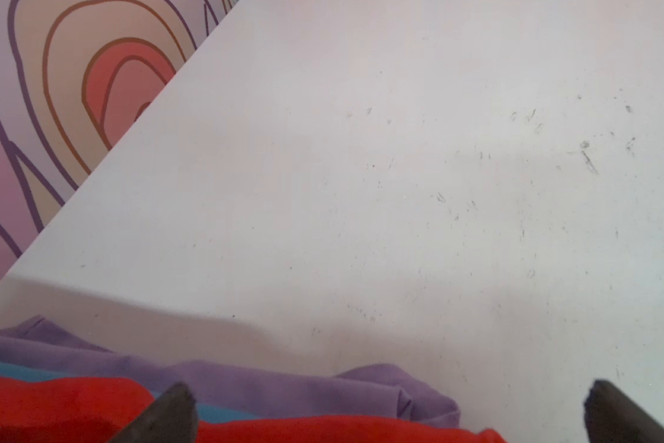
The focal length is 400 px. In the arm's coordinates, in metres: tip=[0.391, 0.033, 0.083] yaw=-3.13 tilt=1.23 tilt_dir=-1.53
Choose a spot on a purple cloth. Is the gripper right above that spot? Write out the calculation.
Purple cloth: at (286, 396)
Going straight down, the gripper lands at: (393, 441)
Offset right in the image ≈ -0.044 m
Offset up in the image ≈ 0.023 m
Image right, in the arm's axes = (cos(yaw), sin(yaw)) = (cos(-3.13), sin(-3.13)) = (-1.000, -0.012)
Image up, in the arm's axes = (-sin(yaw), cos(yaw)) = (0.012, -1.000)
Move = offset right · image right + offset up · image up = -0.044 · (-1.000, -0.012) + 0.023 · (0.012, -1.000) = (0.044, -0.022) m
Target = tip + move = (0.391, 0.033) + (0.044, -0.022) = (0.435, 0.011) m
Length of the move = √(0.044² + (-0.022)²) = 0.049 m
Lined up (within 0.02 m)? 0.049 ≥ 0.02, so no
